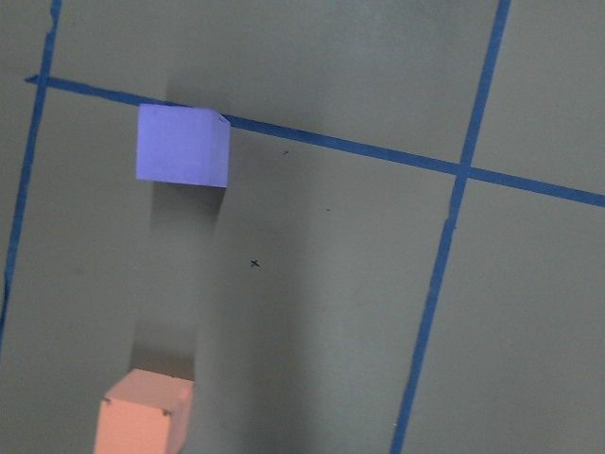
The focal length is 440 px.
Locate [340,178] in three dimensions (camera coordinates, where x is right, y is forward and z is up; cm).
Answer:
(3.4, 40.2, 4.4)

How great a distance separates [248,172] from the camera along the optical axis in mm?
407

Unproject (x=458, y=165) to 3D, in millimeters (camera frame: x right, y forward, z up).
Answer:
(140, 394, 54)

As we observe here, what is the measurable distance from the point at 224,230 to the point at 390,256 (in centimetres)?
15.7

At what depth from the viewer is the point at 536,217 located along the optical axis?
1.286 feet

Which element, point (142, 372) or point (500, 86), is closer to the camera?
point (500, 86)

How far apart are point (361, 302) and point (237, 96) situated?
0.729 feet

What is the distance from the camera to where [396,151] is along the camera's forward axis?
1.302 feet

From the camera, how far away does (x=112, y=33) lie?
0.41m

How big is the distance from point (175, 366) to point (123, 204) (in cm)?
16.3

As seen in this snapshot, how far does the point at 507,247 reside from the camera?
395 mm

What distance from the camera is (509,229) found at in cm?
39.4

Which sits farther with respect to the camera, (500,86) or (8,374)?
(8,374)

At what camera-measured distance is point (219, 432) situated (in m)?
0.42

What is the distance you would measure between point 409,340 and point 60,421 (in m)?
0.35

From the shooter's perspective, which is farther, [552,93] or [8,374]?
[8,374]

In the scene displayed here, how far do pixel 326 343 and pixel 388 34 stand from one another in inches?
11.36

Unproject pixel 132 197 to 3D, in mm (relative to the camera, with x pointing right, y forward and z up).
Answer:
(-163, 416, 27)

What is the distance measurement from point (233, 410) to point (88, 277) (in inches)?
7.49

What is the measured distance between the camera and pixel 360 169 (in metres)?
0.40

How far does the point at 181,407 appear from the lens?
0.39m
